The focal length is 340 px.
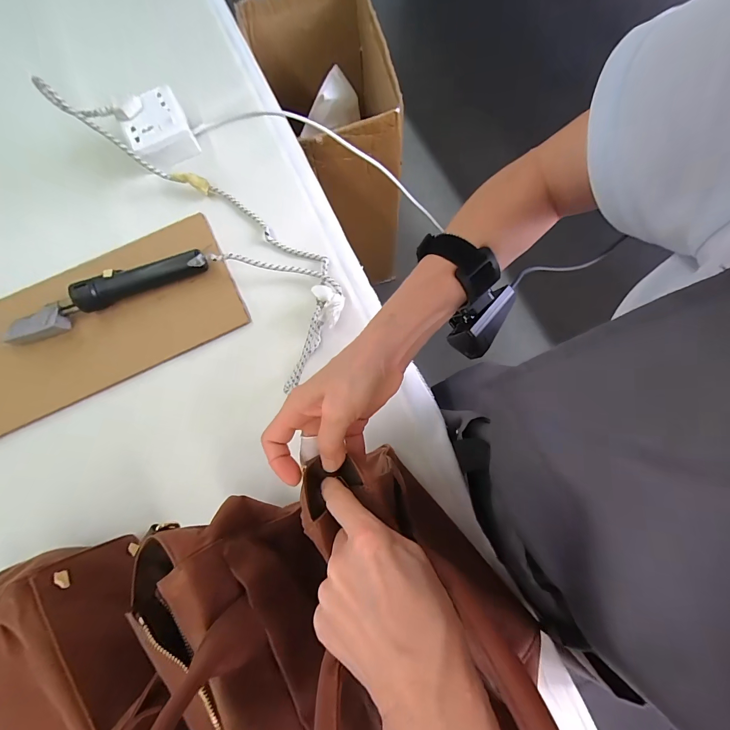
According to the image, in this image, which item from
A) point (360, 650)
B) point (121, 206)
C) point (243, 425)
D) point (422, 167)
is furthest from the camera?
point (422, 167)

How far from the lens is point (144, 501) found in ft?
1.285

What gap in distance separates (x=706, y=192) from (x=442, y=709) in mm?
257

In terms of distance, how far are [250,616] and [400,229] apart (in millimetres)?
1137

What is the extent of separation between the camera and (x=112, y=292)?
440 millimetres

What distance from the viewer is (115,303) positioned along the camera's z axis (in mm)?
452

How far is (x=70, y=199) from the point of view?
553 millimetres

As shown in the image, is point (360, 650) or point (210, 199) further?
point (210, 199)

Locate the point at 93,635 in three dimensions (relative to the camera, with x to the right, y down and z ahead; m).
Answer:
(-0.222, 0.221, 0.280)

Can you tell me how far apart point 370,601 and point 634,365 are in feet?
0.537

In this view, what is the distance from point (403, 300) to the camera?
0.259 metres

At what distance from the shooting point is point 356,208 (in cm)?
102.4

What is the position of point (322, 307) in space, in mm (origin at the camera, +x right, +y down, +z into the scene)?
(-53, -71, 427)

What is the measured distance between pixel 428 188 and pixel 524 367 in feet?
4.513

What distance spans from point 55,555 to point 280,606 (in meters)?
0.248

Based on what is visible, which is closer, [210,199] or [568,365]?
[568,365]

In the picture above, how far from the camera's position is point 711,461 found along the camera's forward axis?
4.89 inches

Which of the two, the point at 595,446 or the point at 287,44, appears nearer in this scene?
the point at 595,446

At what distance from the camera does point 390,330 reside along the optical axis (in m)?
0.245

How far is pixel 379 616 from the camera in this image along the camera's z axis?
17.1 centimetres

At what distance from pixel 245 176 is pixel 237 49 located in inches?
10.42

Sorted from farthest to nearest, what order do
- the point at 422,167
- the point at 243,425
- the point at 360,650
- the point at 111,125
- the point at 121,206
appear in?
the point at 422,167 → the point at 121,206 → the point at 111,125 → the point at 243,425 → the point at 360,650

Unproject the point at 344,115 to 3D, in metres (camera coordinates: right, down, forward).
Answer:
(-0.052, -0.624, 0.857)
